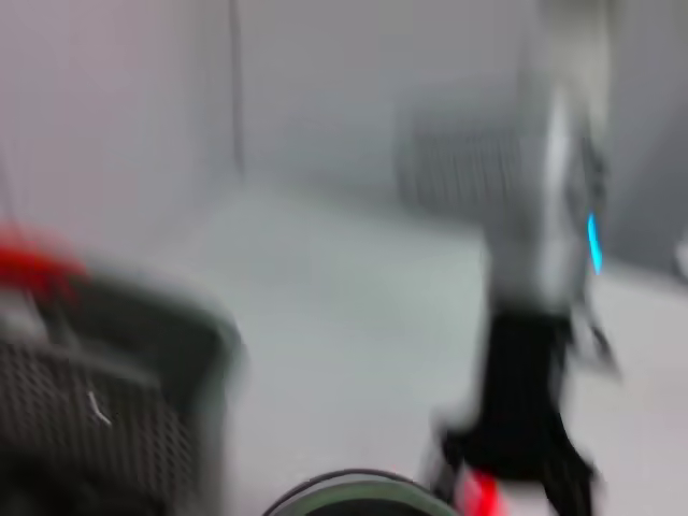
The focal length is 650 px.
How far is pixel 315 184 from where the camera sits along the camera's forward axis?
87.4cm

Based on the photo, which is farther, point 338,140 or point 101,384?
point 338,140

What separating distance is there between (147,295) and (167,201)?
15.56 inches

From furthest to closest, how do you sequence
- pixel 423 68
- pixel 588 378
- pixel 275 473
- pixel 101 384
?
pixel 423 68
pixel 588 378
pixel 275 473
pixel 101 384

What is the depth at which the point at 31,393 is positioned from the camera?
1.469 ft

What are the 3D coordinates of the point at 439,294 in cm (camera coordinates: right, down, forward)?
(11.1, 3.4, 70.8)

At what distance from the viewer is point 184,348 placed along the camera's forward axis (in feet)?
1.241

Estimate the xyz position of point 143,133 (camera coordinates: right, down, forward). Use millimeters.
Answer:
(-196, -131, 669)

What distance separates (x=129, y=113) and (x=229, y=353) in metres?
0.397

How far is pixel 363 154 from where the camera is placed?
84.6cm

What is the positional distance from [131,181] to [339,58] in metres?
0.287

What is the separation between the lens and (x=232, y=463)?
51.1 centimetres

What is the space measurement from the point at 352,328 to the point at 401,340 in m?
0.050

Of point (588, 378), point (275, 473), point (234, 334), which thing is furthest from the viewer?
point (588, 378)

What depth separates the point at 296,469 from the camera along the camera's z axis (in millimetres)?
513

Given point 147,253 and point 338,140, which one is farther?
point 338,140

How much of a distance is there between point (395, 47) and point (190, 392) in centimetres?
51.6

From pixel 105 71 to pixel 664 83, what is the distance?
23.09 inches

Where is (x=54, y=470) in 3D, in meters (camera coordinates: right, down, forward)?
(-0.186, 0.137, 0.435)

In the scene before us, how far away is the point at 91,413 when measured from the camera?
44.4 centimetres

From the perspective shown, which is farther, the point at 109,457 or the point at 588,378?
the point at 588,378

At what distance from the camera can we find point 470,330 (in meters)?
0.665

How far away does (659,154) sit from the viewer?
775 mm
